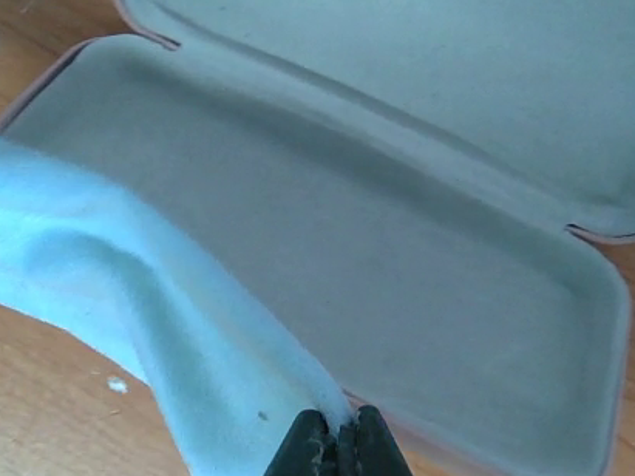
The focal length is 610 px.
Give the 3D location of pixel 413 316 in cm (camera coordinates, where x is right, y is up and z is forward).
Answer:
(2.4, -2.0, 15.4)

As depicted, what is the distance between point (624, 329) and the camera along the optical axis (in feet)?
0.516

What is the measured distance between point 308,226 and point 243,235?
0.68 inches

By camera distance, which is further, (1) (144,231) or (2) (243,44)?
(2) (243,44)

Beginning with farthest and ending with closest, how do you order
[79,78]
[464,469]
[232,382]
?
[79,78]
[464,469]
[232,382]

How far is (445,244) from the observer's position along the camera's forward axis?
0.164 m

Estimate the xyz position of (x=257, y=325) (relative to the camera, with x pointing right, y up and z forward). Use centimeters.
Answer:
(-1.0, -1.5, 10.2)

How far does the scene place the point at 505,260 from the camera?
0.541ft

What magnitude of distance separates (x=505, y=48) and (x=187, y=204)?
0.094m

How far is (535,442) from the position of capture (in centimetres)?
13.9

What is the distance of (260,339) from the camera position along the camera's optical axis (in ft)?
0.336

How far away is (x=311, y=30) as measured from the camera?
167 mm

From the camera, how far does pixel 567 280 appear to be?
16.4cm

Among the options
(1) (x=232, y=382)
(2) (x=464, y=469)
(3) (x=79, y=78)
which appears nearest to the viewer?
(1) (x=232, y=382)

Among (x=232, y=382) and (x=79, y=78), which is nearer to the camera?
(x=232, y=382)

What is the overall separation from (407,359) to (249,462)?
0.053 meters

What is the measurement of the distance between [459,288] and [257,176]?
62mm

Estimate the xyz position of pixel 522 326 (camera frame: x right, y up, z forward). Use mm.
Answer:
(54, -23, 157)

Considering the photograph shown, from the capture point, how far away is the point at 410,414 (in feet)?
0.457

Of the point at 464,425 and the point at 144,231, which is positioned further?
the point at 464,425

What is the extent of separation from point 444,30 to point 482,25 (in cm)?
1.0

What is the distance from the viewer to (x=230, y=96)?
16.9 cm

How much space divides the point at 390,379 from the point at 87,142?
98 millimetres
